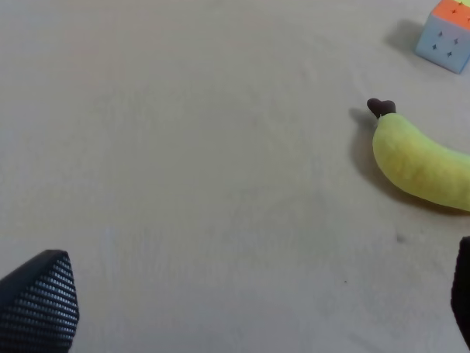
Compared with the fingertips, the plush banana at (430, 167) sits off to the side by 14.7 cm right.
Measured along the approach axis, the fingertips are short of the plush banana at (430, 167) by 25.7 cm.
